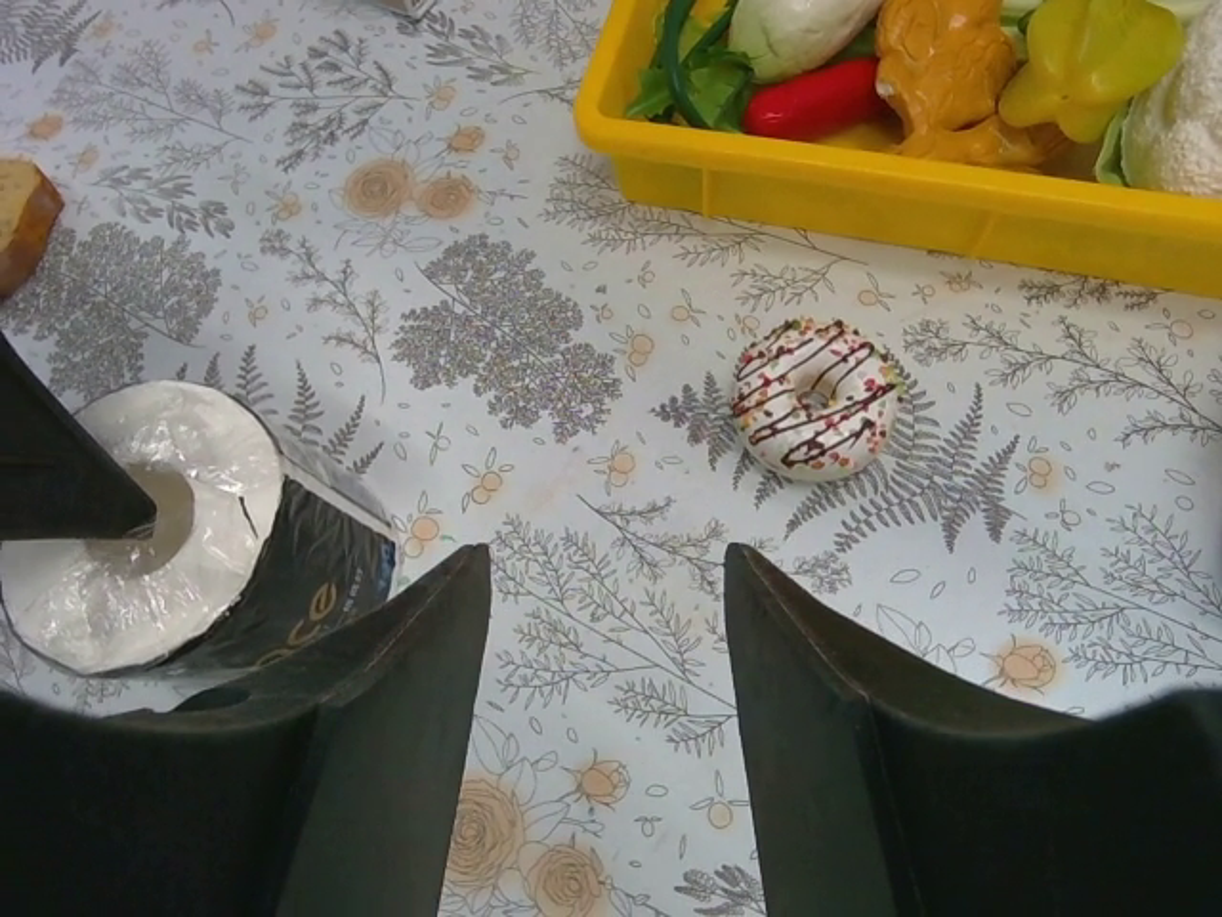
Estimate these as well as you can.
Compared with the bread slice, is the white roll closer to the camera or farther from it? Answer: Closer
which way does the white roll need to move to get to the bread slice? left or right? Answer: Left
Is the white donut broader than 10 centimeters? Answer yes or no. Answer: No
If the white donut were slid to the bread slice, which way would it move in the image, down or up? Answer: Up
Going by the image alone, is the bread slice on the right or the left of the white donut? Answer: Left
